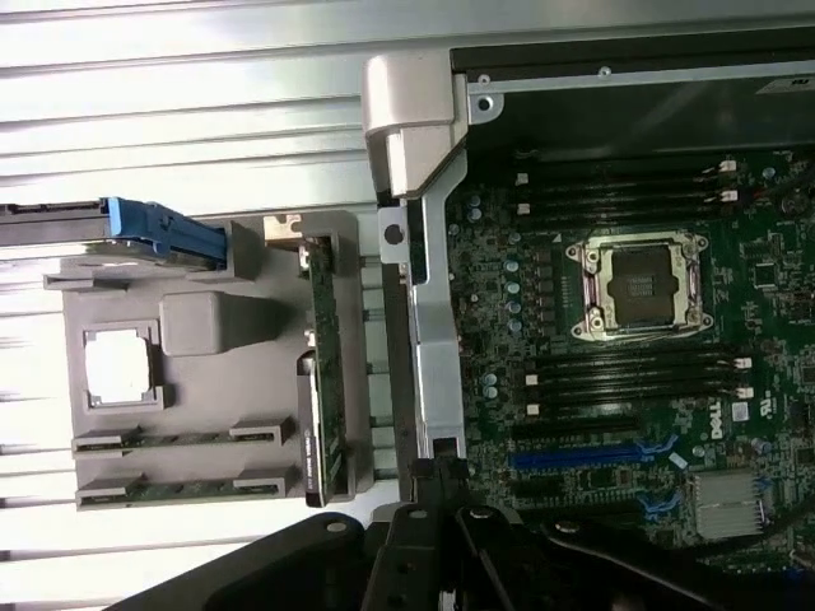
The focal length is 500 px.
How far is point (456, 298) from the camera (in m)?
0.351
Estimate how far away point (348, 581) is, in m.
0.096
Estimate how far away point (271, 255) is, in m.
0.362
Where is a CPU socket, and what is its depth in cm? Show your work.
Position in the image: (641, 276)
Endpoints: (583, 290), (699, 282)
Span in the image = sqrt((699 - 583)^2 + (290 - 282)^2) = 116 px
Real span ≈ 8.2 cm
Depth = focal length * real span / span in the image = 500 * 8.2 / 116 = 35.3 cm
